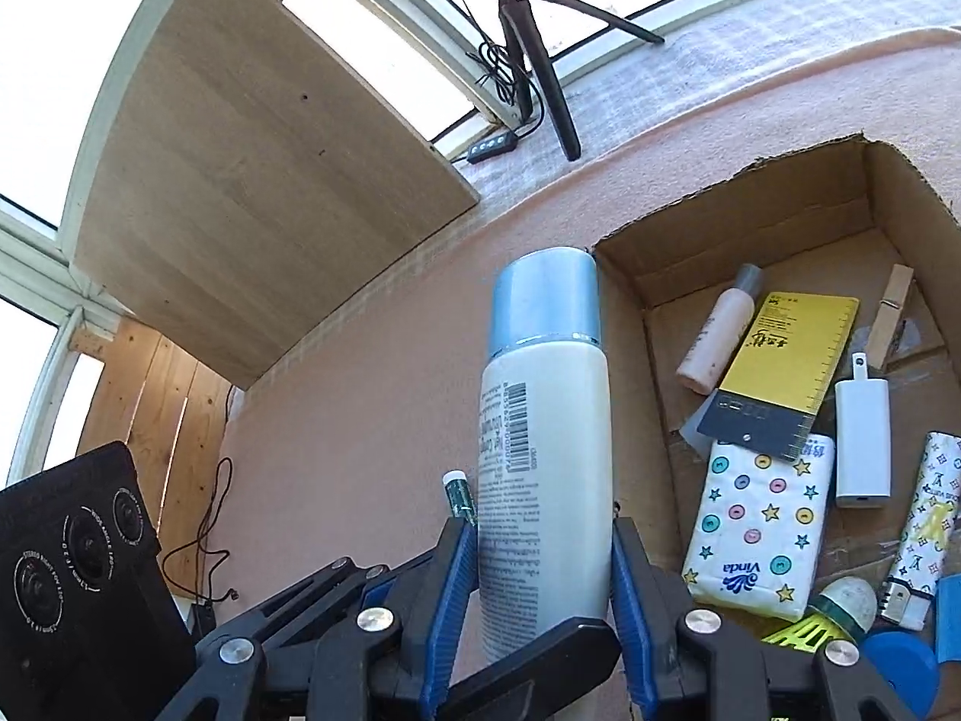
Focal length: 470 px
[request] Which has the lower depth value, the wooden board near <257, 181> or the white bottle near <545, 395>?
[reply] The white bottle
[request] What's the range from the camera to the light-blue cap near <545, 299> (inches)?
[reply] Approximately 4.7 inches
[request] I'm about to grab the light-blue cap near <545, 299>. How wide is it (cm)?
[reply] Approximately 2.9 centimetres
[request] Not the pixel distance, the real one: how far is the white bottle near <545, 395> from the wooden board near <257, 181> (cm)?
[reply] Approximately 48.7 centimetres
